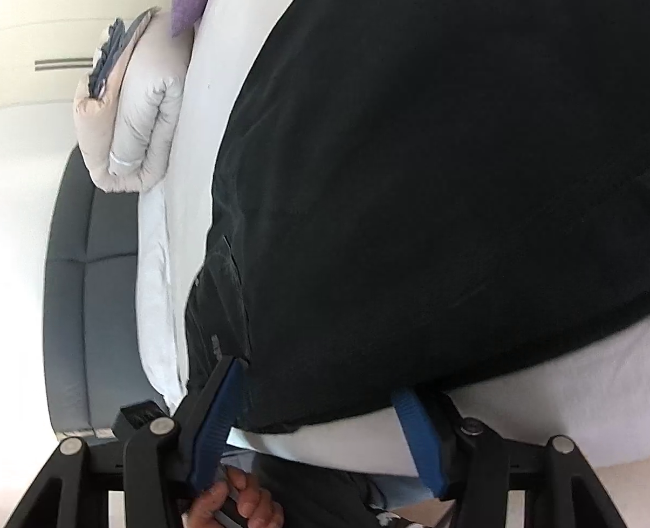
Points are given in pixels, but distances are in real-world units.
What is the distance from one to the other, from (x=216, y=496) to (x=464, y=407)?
271 millimetres

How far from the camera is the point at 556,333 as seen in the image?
71 millimetres

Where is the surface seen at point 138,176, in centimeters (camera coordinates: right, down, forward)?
(-79.6, -38.6, 124.1)

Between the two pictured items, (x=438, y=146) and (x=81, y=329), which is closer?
(x=438, y=146)

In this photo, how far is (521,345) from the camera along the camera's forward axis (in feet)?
0.263

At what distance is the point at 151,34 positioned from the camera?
0.873 meters

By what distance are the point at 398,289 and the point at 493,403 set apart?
53 millimetres

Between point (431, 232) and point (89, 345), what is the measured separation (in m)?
1.662

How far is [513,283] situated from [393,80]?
0.084m

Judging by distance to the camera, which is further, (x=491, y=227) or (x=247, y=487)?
(x=247, y=487)

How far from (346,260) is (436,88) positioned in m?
0.077

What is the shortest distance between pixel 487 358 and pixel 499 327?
12mm

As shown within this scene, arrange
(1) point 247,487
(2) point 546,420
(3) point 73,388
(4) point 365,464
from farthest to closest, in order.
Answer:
1. (3) point 73,388
2. (1) point 247,487
3. (4) point 365,464
4. (2) point 546,420

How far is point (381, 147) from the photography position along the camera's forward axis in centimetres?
12.0

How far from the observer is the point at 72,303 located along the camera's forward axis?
1318mm

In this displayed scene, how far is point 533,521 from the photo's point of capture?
0.053 metres

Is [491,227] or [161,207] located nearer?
[491,227]

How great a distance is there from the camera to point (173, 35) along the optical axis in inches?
34.37

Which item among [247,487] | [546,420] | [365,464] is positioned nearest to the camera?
[546,420]

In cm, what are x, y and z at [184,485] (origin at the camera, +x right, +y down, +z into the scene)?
(-3.3, 5.2, 6.1)

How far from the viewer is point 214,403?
0.294ft

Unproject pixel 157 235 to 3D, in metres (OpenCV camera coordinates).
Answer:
(-0.675, -0.118, 1.228)

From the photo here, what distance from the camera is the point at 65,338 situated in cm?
121.5
